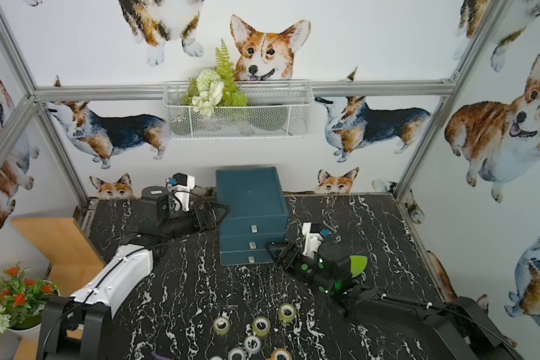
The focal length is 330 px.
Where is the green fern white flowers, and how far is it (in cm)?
(210, 89), 80.8 cm
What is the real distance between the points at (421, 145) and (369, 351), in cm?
68.8
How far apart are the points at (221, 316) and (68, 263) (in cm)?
47.0
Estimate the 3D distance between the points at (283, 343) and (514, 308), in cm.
55.8
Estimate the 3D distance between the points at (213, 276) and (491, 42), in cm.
96.1
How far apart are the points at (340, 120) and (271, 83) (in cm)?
26.2
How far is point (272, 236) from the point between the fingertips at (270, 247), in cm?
8.5
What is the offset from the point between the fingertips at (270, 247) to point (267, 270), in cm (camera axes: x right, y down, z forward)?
1.1, 8.3, 16.3
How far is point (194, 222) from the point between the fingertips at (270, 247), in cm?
22.4
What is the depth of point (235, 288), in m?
1.00
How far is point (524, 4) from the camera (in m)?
0.75
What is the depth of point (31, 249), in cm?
90.0
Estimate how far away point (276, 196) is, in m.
0.94
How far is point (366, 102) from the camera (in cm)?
100.9
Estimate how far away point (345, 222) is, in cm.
116.9
